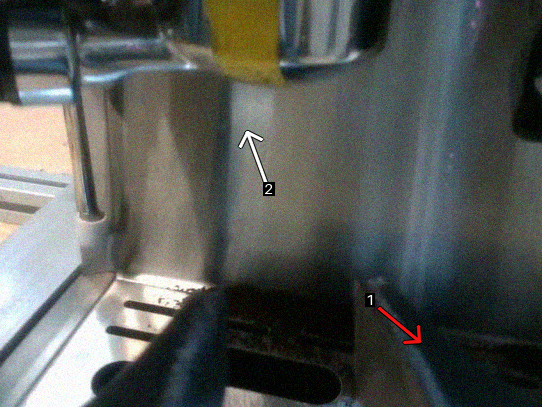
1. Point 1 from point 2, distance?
13.5 centimetres
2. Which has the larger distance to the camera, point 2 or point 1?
point 2
